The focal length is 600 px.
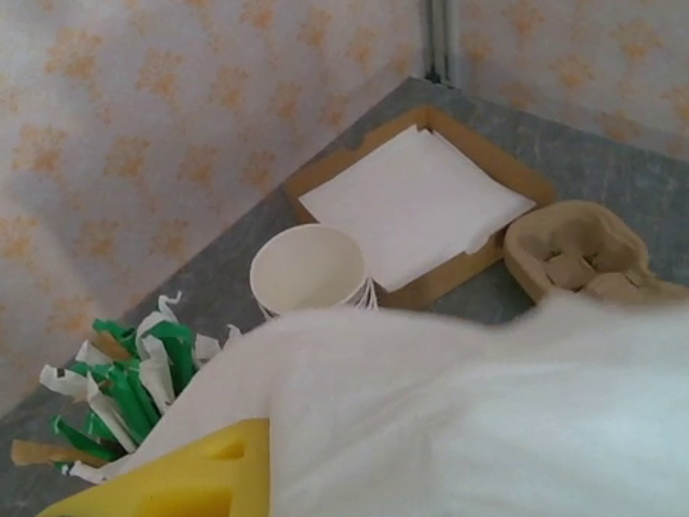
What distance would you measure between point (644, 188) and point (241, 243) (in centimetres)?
45.8

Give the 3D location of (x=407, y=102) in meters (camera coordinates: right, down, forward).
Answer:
(0.090, -0.223, 0.861)

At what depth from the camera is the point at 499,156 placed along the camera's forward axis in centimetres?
67.7

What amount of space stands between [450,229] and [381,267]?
8.4 cm

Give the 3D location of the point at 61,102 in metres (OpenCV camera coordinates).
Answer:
(-0.264, -0.145, 0.527)

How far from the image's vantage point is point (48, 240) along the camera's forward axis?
1.905 feet

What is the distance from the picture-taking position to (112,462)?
0.36 metres

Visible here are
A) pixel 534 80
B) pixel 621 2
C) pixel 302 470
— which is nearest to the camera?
pixel 302 470

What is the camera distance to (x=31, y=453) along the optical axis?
329mm

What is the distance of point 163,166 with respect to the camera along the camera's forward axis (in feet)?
2.12

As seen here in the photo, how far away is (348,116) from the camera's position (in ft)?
2.76

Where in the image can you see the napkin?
(515, 449)

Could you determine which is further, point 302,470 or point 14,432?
point 14,432

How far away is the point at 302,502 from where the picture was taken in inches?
2.58

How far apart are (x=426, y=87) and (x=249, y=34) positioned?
317mm

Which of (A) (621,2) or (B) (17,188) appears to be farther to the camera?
(A) (621,2)

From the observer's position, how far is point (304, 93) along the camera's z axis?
2.485ft

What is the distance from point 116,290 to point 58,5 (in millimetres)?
319
